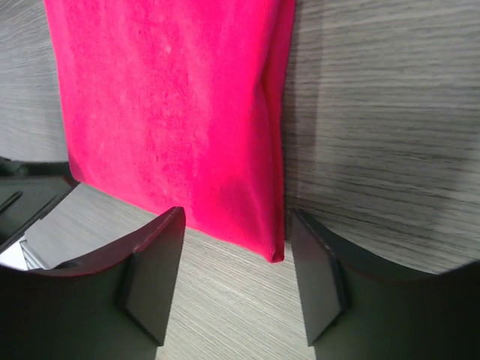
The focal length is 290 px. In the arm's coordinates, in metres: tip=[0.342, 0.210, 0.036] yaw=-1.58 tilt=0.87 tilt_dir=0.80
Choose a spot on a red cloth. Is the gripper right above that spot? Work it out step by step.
Red cloth: pixel (172, 84)
Spot straight below the gripper: (242, 212)
Error right in the picture ≈ -0.052 m
Error up in the picture ≈ 0.063 m
Picture right, in the arm's axes = (cos(yaw), sin(yaw)) = (cos(-1.58), sin(-1.58)) = (-0.009, -1.000)
Picture up, in the arm's axes = (-sin(yaw), cos(yaw)) = (1.000, -0.009)
Move = error right · picture right + error up · picture up = -0.052 · (-0.009, -1.000) + 0.063 · (1.000, -0.009) = (0.063, 0.051) m
New position = tip + move = (0.342, 0.210) + (0.063, 0.051) = (0.405, 0.261) m
Length of the move = √(0.063² + 0.051²) = 0.081 m
Lined up (within 0.02 m)? 0.081 ≥ 0.02, so no
